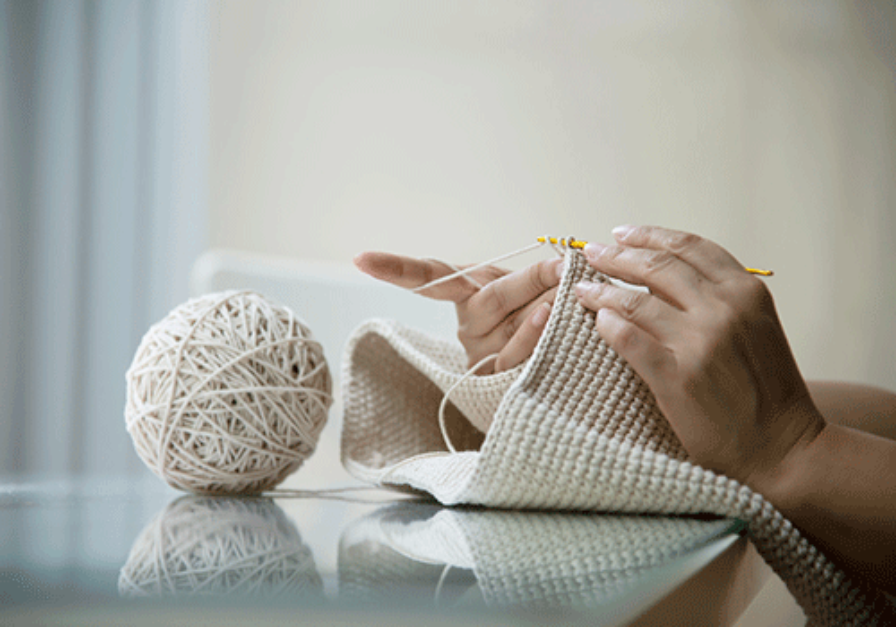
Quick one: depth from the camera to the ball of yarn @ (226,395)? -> 505 millimetres
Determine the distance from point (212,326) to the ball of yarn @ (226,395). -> 38 millimetres
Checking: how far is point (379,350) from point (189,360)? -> 124 millimetres
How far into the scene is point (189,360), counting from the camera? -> 509 millimetres
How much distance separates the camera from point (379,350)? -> 598 millimetres
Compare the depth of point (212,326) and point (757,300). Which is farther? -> point (212,326)
